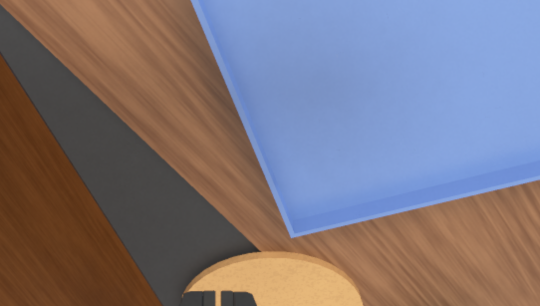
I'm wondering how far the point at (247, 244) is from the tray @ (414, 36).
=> 12.5 cm
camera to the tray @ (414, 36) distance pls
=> 18.7 cm
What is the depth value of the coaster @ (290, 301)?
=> 27.6 cm
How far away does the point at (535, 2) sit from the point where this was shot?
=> 18.3 cm
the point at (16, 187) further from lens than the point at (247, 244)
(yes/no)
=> yes
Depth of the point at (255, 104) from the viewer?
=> 20.0 cm
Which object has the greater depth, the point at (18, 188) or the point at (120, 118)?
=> the point at (18, 188)
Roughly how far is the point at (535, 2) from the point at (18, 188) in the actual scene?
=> 72.3 cm
